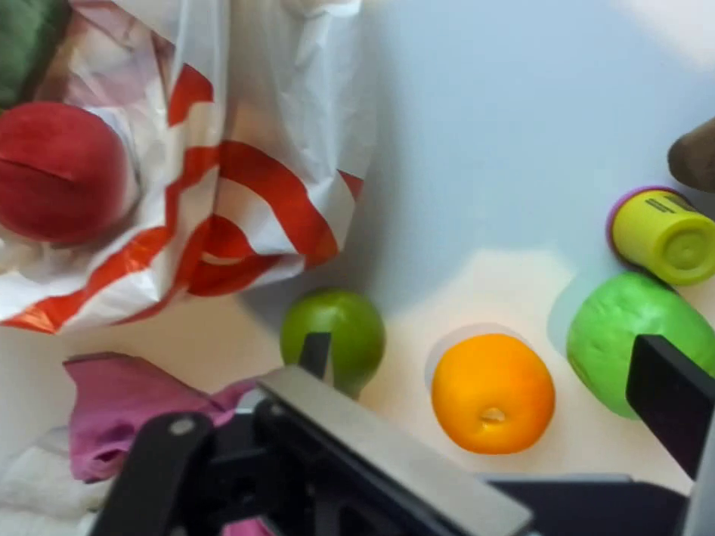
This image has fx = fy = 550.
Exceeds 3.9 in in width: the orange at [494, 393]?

Nope

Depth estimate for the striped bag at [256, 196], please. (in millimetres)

309 mm

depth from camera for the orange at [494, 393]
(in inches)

12.9 in

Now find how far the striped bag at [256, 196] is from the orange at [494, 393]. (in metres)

0.178 m

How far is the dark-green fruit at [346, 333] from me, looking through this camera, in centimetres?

32.3 cm

